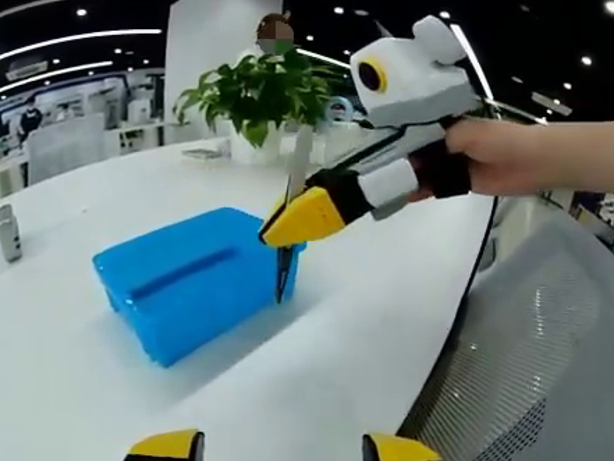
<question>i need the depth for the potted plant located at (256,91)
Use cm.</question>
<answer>61.7</answer>
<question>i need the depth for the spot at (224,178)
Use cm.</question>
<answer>63.4</answer>
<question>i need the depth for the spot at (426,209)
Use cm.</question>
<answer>61.9</answer>
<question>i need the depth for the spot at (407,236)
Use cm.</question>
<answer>46.1</answer>
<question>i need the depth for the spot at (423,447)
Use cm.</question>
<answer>7.5</answer>
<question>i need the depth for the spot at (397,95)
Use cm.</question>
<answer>17.6</answer>
